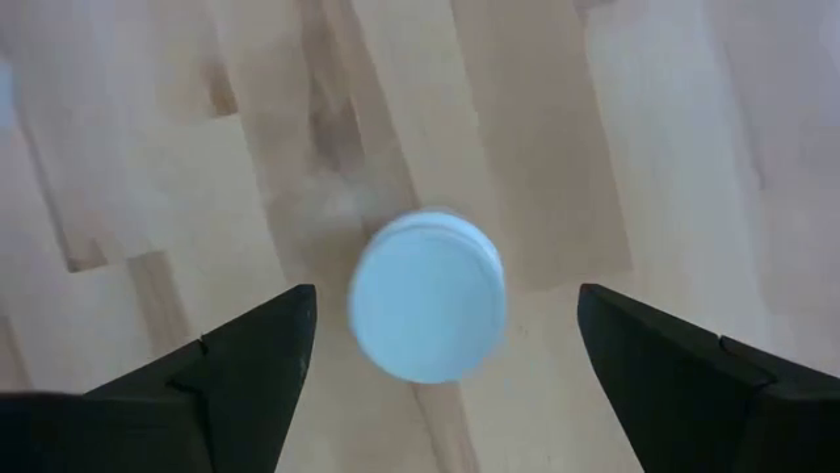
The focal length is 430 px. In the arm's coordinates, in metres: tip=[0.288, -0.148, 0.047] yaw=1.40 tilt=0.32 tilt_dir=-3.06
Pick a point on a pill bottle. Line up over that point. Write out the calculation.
Pill bottle: pixel (427, 298)
Where the gripper would land: (459, 310)
Offset right in the picture ≈ -0.008 m
Offset up in the picture ≈ 0.006 m
Picture right, in the arm's axes = (cos(yaw), sin(yaw)) = (cos(1.40), sin(1.40)) = (0.170, 0.985)
Picture up, in the arm's axes = (-sin(yaw), cos(yaw)) = (-0.985, 0.170)
Move = offset right × picture right + offset up × picture up = -0.008 × (0.170, 0.985) + 0.006 × (-0.985, 0.170) = (-0.007, -0.007) m
Target = tip + move = (0.288, -0.148) + (-0.007, -0.007) = (0.281, -0.155) m
Distance to move = √((-0.007)² + (-0.007)²) = 0.010 m
Lined up already (within 0.02 m)? 0.010 < 0.02, so yes
